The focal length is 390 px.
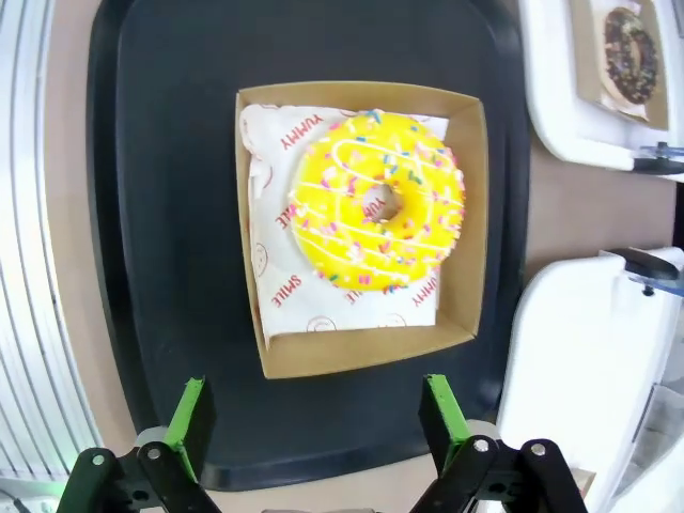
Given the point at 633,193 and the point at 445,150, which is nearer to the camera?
the point at 445,150

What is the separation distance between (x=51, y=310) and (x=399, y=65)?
0.354 m

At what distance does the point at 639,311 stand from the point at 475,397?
242 mm

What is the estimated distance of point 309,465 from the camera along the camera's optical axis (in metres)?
0.249

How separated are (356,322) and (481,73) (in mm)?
183

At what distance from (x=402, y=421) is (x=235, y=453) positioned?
0.123m

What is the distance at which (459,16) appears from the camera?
211mm

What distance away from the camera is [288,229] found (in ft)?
0.684

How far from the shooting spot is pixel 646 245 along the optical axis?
12.78 inches

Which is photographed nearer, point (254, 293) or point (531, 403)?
point (254, 293)

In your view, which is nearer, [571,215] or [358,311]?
[358,311]

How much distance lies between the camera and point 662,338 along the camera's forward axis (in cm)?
36.1

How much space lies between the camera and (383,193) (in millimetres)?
212

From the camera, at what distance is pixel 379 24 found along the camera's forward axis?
0.655 feet

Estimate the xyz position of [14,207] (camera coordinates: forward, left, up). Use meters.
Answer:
(0.252, 0.293, 0.051)

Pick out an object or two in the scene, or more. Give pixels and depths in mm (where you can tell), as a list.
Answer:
- holder [358, 347]: 217 mm
- tray [160, 213]: 192 mm
- donut [377, 213]

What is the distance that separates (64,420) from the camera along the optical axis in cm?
31.0

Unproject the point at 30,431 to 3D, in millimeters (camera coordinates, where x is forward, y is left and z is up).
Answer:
(297, 347, -185)
